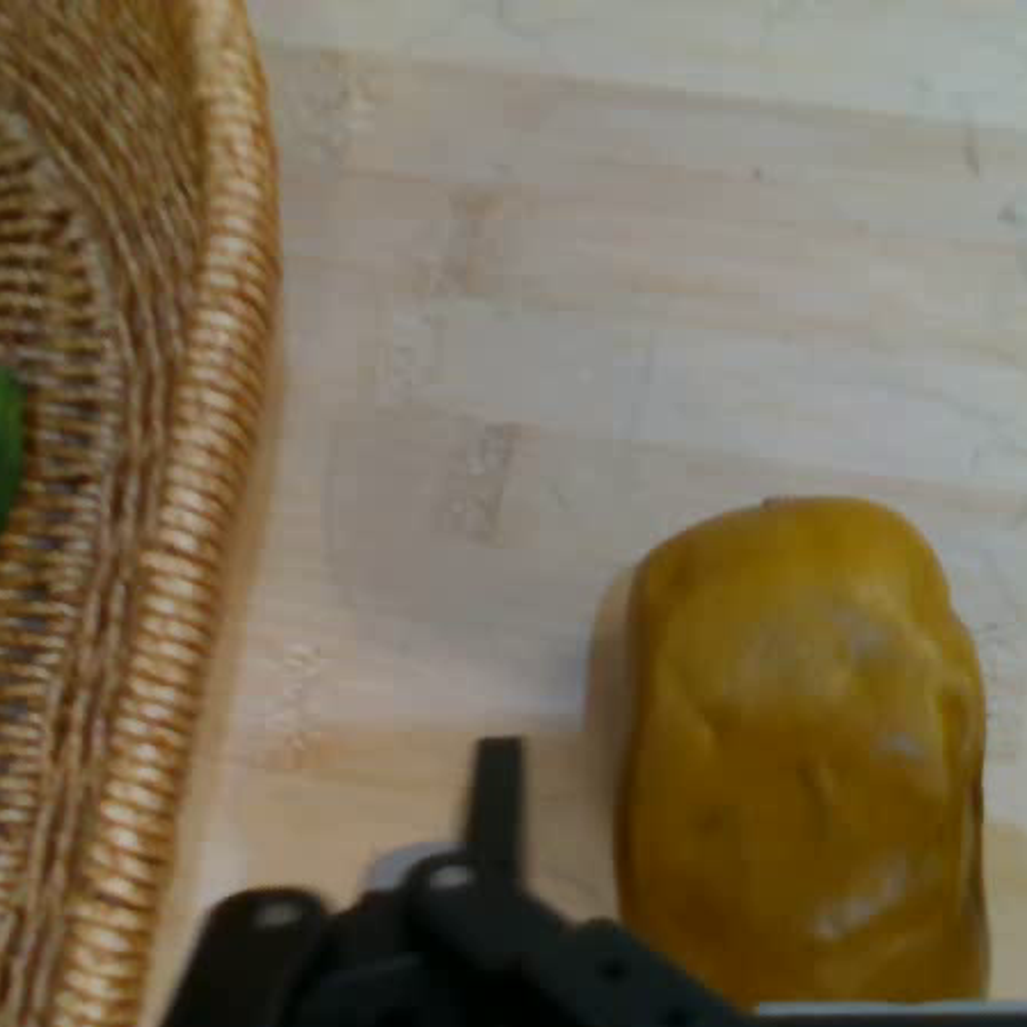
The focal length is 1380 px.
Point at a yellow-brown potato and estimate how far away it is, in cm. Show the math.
Pixel: (801, 810)
Edge pixels: (626, 753), (981, 750)
Span in pixels = √((981 - 626)² + (753 - 750)²) = 355 px
True span ≈ 4.9 cm
Distance from the camera = focal length · true span / span in pixels = 1380 · 4.9 / 355 = 19.0 cm
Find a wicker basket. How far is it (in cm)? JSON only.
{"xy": [53, 170], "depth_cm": 26.7}
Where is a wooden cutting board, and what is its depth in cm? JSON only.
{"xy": [643, 268], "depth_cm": 26.2}
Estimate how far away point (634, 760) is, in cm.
19.6
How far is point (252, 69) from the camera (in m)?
0.194
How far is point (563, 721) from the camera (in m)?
0.242
